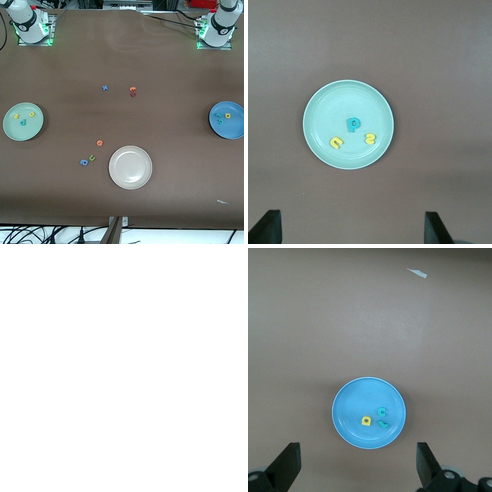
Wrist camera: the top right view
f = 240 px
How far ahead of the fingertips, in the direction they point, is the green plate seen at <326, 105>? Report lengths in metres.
0.391
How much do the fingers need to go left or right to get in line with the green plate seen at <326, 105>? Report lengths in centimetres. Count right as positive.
-8.5
